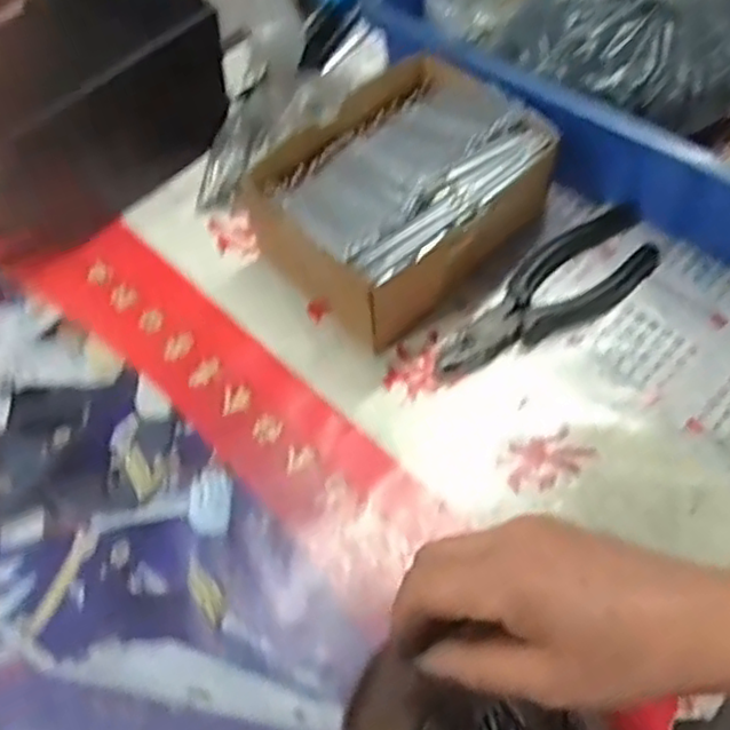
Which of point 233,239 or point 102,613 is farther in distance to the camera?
point 233,239

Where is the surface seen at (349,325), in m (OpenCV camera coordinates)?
(-0.010, -0.025, 0.477)

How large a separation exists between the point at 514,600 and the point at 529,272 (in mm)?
245

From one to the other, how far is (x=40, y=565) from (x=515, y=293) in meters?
0.31

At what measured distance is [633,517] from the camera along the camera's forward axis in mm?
407

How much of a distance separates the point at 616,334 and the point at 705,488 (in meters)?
0.10

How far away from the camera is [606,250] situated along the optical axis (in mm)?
498

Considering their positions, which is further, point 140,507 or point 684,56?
point 684,56

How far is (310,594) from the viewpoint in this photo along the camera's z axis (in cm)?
39.9

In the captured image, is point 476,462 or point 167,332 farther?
point 167,332

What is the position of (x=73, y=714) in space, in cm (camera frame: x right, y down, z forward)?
(-14.2, 17.1, 37.5)

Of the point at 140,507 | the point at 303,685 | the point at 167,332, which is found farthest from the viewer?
the point at 167,332

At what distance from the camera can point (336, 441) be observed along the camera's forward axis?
0.44 metres

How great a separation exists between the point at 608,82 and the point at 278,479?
1.053 feet

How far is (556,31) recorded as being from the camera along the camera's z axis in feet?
1.60

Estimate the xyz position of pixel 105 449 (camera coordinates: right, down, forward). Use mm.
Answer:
(-150, 49, 444)

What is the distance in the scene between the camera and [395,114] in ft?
1.59

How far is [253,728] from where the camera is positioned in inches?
14.55

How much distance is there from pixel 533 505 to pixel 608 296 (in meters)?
0.15

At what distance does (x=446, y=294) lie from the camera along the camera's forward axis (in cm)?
47.0

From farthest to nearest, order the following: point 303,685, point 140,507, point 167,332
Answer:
point 167,332
point 140,507
point 303,685

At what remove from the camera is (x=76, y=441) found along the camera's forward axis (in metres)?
0.45

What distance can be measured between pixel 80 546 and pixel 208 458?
0.08 m
